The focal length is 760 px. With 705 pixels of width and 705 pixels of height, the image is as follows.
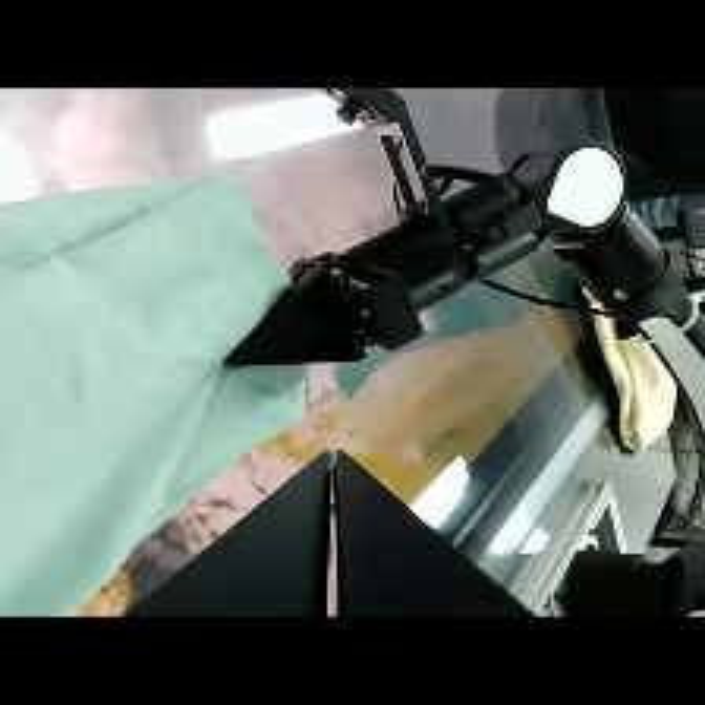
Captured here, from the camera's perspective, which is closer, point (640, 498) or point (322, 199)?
point (322, 199)

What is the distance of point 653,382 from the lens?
1.076 m

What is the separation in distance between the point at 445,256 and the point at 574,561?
0.528 metres

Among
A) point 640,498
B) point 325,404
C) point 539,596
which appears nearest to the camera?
point 325,404

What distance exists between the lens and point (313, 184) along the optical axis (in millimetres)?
563

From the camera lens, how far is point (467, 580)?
109 millimetres

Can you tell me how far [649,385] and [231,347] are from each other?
81.6cm

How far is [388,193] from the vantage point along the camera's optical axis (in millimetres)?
640

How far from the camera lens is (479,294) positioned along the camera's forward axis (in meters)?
0.764

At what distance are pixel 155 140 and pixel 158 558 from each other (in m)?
0.245

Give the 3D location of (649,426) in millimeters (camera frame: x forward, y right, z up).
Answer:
(1086, 462, -89)

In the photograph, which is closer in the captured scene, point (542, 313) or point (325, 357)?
point (325, 357)

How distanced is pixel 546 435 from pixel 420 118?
393mm

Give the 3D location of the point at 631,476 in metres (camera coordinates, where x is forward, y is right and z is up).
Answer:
(1.084, 0.434, -0.161)

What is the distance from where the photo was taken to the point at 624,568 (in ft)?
2.631

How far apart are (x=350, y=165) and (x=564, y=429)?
1.556 feet

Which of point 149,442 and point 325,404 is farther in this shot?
point 325,404

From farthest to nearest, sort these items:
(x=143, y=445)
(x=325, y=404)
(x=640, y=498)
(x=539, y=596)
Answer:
(x=640, y=498), (x=539, y=596), (x=325, y=404), (x=143, y=445)

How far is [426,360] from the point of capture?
0.673m

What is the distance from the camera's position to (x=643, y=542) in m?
1.114

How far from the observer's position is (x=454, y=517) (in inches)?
27.38

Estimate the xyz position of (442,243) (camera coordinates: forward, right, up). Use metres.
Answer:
(0.441, 0.066, 0.071)

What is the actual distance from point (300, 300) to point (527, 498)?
0.458 meters
